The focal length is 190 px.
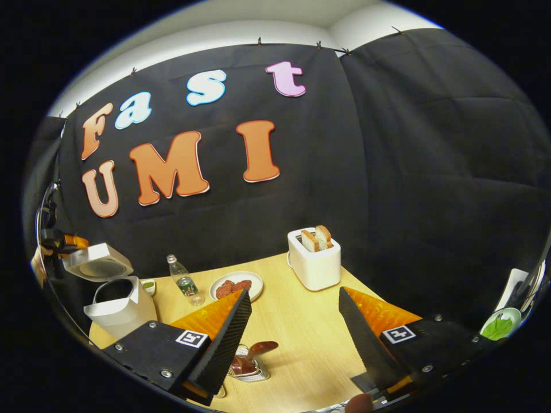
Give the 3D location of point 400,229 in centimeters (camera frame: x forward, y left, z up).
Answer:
(72.1, -58.6, -12.3)

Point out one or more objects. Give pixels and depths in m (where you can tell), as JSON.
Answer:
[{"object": "cooker", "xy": [120, 303]}, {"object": "green leaf", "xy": [498, 327]}, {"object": "small water bottle", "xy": [185, 281]}, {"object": "wooden table", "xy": [300, 327], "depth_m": 0.387}, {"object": "white toaster", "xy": [315, 261], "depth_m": 0.496}, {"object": "metal chopstick holder", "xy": [251, 369]}]

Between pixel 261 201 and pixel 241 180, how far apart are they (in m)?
0.142

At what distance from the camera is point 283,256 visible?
802 millimetres

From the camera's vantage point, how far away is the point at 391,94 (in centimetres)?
59.1

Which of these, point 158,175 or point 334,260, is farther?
point 158,175

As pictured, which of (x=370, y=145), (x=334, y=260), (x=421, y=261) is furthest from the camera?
(x=370, y=145)

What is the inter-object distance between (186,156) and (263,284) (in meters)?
0.661

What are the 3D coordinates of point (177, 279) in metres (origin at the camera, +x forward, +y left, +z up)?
(0.502, 0.328, -0.264)

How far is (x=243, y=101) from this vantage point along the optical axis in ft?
2.347

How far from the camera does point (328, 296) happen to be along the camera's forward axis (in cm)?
48.8

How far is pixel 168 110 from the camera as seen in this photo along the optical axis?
0.638 m

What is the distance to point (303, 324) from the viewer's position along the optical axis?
0.395 metres

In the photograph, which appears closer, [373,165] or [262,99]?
[262,99]

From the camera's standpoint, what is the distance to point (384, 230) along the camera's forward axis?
0.818 metres

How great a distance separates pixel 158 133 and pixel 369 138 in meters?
1.024

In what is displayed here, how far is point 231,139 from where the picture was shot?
75.1 centimetres

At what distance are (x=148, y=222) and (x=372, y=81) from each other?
1375 mm
